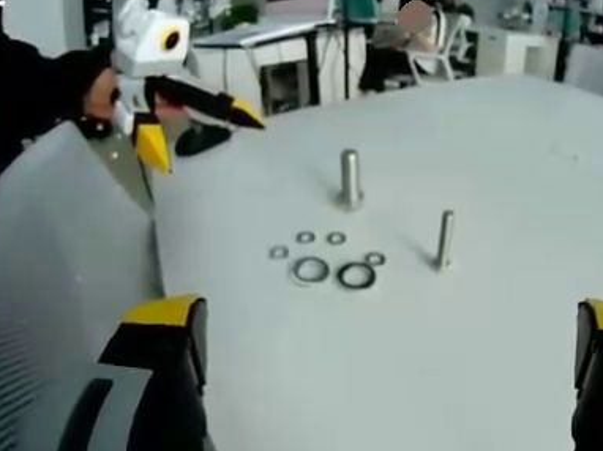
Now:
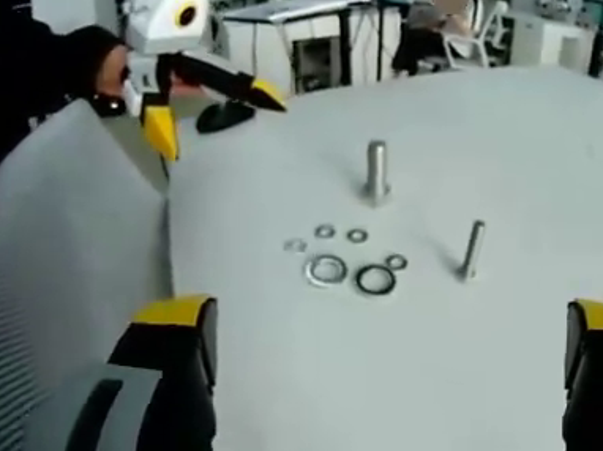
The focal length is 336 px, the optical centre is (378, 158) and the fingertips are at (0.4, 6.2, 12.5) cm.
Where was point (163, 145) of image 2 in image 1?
[156, 161]
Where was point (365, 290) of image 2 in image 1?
[347, 285]
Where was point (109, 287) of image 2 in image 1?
[101, 304]
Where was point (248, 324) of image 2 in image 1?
[237, 326]
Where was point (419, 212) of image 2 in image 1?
[393, 213]
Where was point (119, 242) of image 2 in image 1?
[110, 259]
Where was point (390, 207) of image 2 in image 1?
[366, 211]
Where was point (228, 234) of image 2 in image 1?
[214, 245]
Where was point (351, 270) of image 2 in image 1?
[332, 269]
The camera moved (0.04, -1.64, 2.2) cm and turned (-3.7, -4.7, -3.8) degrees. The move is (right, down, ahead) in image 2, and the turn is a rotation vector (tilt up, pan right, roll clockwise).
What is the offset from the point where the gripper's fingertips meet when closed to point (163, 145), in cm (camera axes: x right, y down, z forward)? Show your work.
In image 1: (156, 161)
Lens distortion: too large to triangulate
Estimated depth ≈ 21.3 cm
Right of the camera ≈ -16.1 cm
Down from the camera ≈ -0.9 cm
From the fingertips = (right, down, depth) - fingertips = (-16.1, -0.9, 21.3) - (0.4, 6.2, 12.5) = (-16.5, -7.1, 8.8) cm
Is that point where the fingertips would close? no
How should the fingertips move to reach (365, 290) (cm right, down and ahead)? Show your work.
In image 1: (347, 285)
Lens distortion: small
Corrected for the turn = (347, 285) rotated by (3.7, 4.7, 3.8) degrees = (368, 259)
Shift in y = 259 - 290 = -31 px
Pixels from centre = 259 - 158 = 101 px
Depth = (focal length * move down - pixels from centre * move ahead) / shift = (336 * (-1.64) - 101 * 2.2) / (-31) = (-551.04 - 222.2) / (-31) = -773.24 / (-31) = 24.9 cm
Right of the camera ≈ -1.0 cm
Down from the camera ≈ 10.4 cm
From the fingertips = (right, down, depth) - fingertips = (-1.0, 10.4, 24.9) - (0.4, 6.2, 12.5) = (-1.4, 4.2, 12.4) cm
Is that point where the fingertips would close? no
